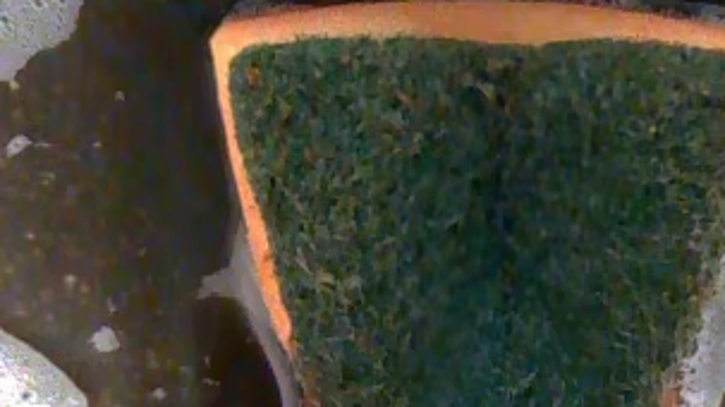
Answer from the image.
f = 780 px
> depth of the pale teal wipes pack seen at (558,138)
No pale teal wipes pack in view
